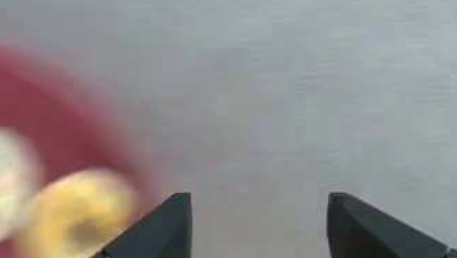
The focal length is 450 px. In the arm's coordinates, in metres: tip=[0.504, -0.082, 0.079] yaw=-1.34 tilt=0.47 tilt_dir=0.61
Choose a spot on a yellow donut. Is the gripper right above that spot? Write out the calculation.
Yellow donut: pixel (82, 210)
Going straight down, the gripper lands at: (288, 201)
Offset right in the picture ≈ -0.080 m
Offset up in the picture ≈ -0.004 m
Picture right, in the arm's axes = (cos(yaw), sin(yaw)) = (cos(-1.34), sin(-1.34)) = (0.229, -0.973)
Picture up, in the arm's axes = (-sin(yaw), cos(yaw)) = (0.973, 0.229)
Move = offset right × picture right + offset up × picture up = -0.080 × (0.229, -0.973) + (-0.004) × (0.973, 0.229) = (-0.022, 0.077) m
Target = tip + move = (0.504, -0.082) + (-0.022, 0.077) = (0.482, -0.005) m
Length of the move = √((-0.022)² + 0.077²) = 0.080 m
Lined up (within 0.02 m)? 0.080 ≥ 0.02, so no
